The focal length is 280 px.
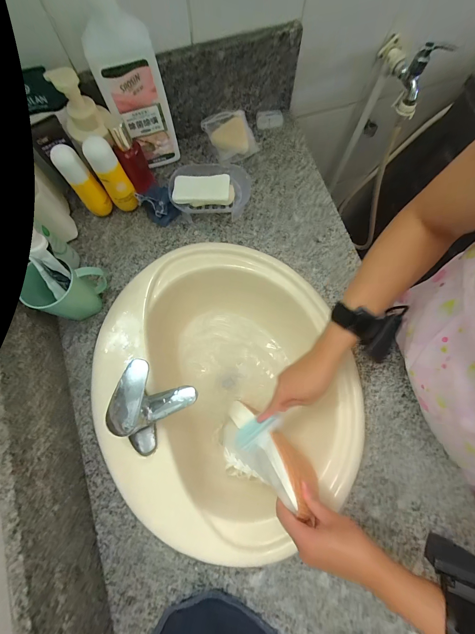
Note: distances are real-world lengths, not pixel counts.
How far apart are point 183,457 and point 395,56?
0.90 meters

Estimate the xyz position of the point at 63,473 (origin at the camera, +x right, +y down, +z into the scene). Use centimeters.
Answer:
(-25.8, 23.2, 40.8)

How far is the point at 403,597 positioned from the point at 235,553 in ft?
0.75

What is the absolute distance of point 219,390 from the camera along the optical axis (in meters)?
0.58

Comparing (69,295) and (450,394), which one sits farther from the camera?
(69,295)

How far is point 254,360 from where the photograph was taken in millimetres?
597

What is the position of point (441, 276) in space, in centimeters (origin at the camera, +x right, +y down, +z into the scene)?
(31.3, -6.2, 42.2)

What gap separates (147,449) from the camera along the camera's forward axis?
442 mm

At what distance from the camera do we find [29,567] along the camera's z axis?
30.9cm

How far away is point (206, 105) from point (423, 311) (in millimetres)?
546

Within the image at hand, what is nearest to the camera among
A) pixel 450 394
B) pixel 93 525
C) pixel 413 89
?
pixel 450 394

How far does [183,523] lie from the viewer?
427 millimetres

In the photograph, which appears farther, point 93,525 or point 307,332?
point 307,332

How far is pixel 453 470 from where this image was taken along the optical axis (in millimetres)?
452

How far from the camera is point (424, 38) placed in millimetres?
705

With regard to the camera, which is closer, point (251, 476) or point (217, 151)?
point (251, 476)

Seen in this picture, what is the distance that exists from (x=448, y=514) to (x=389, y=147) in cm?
98.1

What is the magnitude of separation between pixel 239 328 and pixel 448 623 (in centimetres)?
47.7

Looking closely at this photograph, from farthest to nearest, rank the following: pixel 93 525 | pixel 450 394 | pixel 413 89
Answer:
pixel 413 89, pixel 93 525, pixel 450 394

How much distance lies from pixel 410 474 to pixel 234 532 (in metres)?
0.30

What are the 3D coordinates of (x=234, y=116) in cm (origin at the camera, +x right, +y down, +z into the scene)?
(-0.6, -41.8, 57.3)

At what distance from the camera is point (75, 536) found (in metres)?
0.39

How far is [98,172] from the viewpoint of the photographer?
0.46 metres
